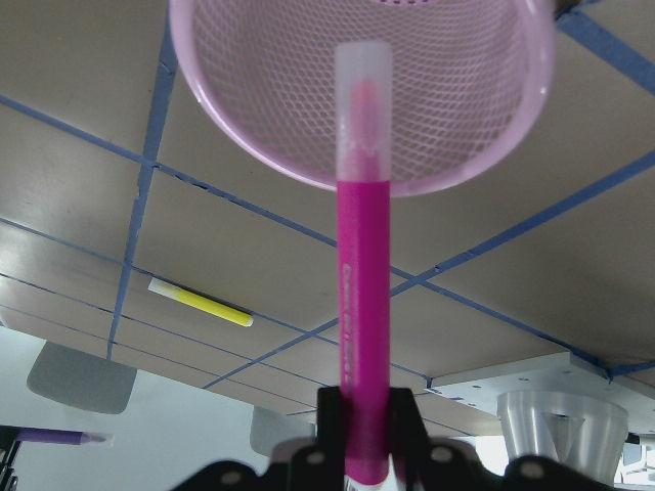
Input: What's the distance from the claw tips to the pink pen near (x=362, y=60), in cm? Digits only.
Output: 11.2
